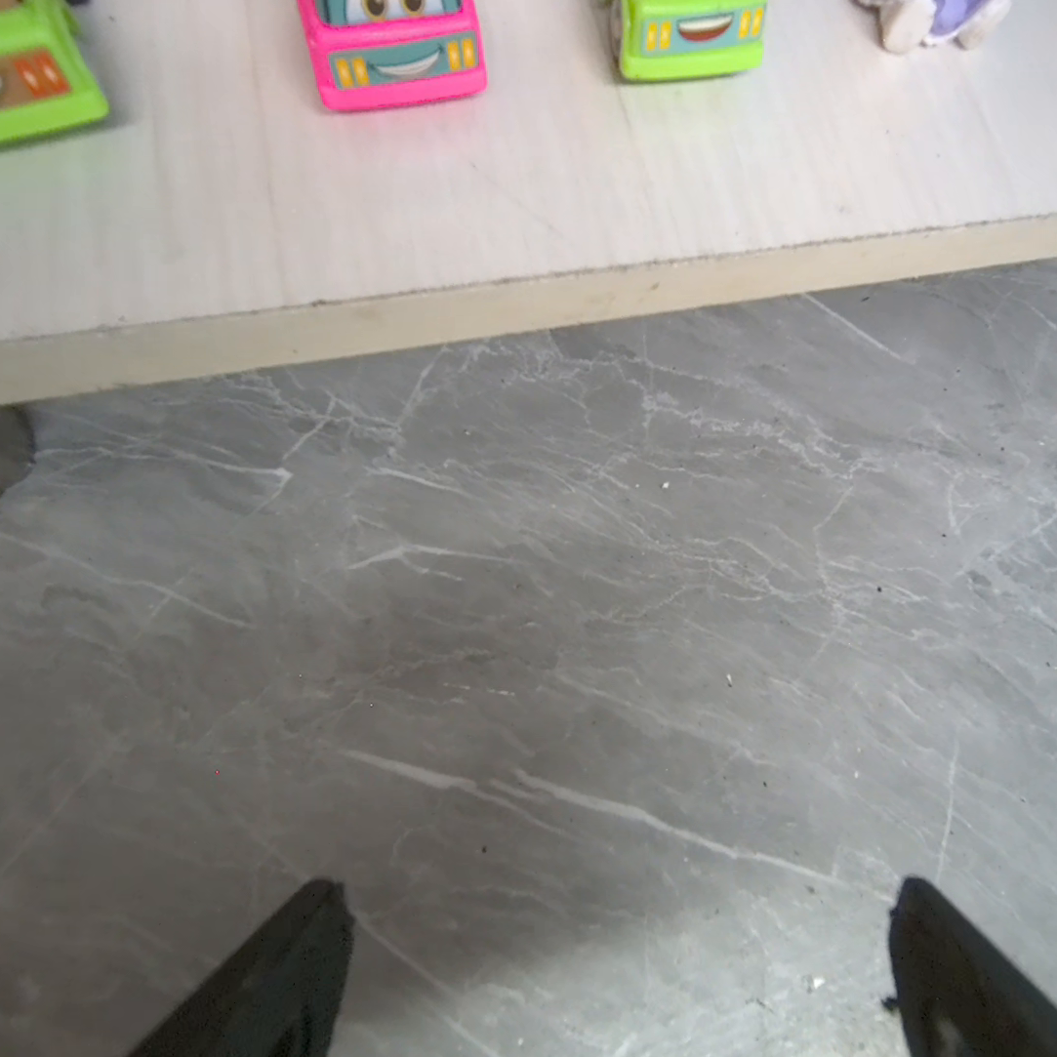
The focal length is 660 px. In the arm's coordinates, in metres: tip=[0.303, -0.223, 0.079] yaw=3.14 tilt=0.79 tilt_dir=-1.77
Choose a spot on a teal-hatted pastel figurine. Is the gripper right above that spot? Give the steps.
Teal-hatted pastel figurine: pixel (932, 7)
Where the gripper would land: (570, 856)
Offset right in the picture ≈ 0.066 m
Offset up in the picture ≈ 0.165 m
Picture right, in the arm's axes = (cos(yaw), sin(yaw)) = (cos(3.14), sin(3.14)) = (-1.000, 0.002)
Picture up, in the arm's axes = (-sin(yaw), cos(yaw)) = (-0.002, -1.000)
Move = offset right × picture right + offset up × picture up = 0.066 × (-1.000, 0.002) + 0.165 × (-0.002, -1.000) = (-0.066, -0.165) m
New position = tip + move = (0.303, -0.223) + (-0.066, -0.165) = (0.237, -0.388) m
Distance to move = √((-0.066)² + (-0.165)²) = 0.178 m
Lined up (within 0.02 m)? 0.178 ≥ 0.02, so no
